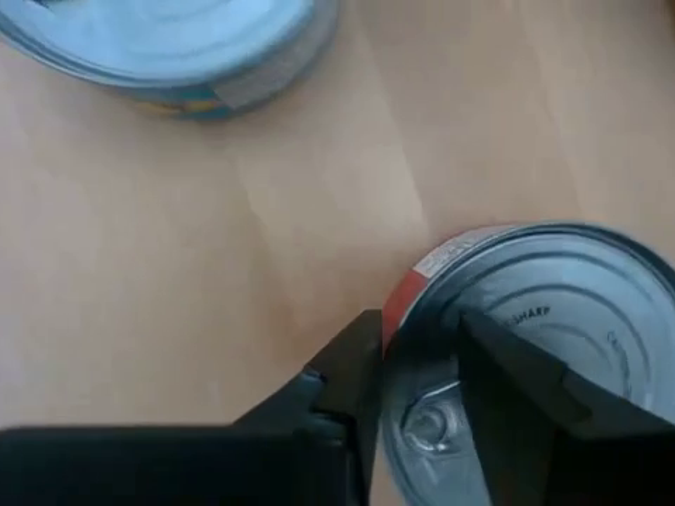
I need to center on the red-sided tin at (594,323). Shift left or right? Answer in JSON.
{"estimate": "right"}

